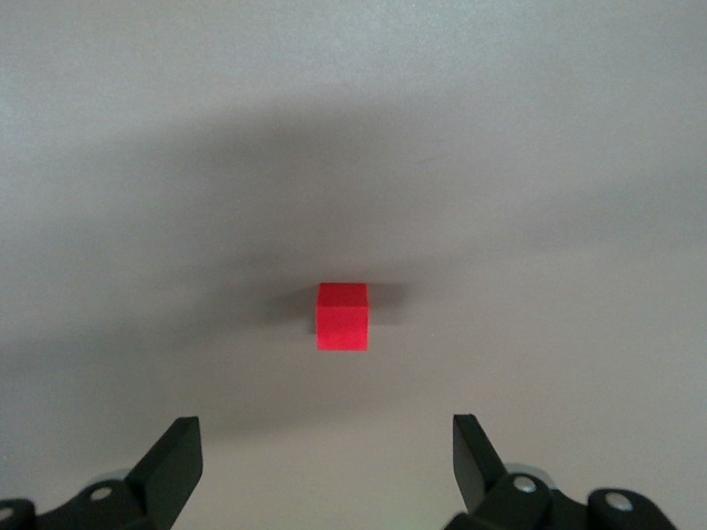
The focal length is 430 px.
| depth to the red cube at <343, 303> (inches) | 11.3 |
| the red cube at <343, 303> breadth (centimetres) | 3.5 |
